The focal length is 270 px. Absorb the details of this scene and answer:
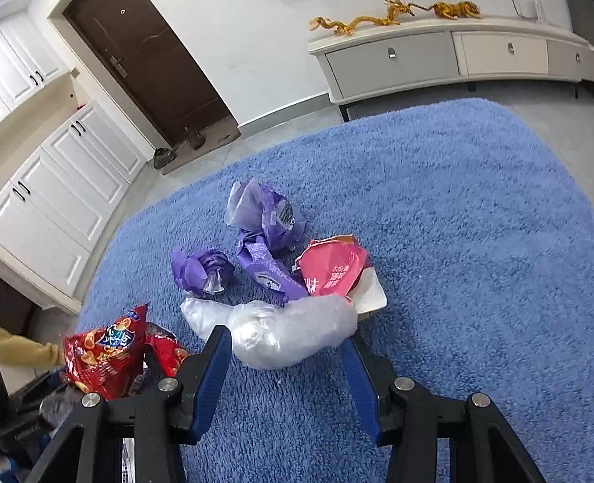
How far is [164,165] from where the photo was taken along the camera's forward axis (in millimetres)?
2031

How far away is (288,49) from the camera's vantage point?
1.150 metres

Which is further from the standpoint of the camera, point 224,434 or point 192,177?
point 192,177

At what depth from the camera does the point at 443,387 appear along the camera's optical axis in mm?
102

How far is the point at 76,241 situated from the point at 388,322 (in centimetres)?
198.8

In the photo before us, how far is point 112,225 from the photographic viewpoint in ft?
5.632

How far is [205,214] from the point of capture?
10.96 inches

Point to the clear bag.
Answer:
(286, 327)

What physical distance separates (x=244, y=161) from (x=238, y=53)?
1.281m

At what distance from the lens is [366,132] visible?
9.79 inches

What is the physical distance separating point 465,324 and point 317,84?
4.913ft

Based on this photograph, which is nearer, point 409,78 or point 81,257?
point 409,78

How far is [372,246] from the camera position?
17.0 centimetres

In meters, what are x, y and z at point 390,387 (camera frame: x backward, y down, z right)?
(-0.072, 0.045, 0.030)

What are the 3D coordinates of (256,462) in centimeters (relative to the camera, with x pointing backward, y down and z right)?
(-11.1, 12.0, -2.1)

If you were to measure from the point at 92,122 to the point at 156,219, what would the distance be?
84.33 inches

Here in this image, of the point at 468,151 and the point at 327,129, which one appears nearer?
the point at 468,151

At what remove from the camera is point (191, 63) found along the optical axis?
1.655 m

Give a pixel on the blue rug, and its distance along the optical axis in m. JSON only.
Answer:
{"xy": [444, 222], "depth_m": 0.157}
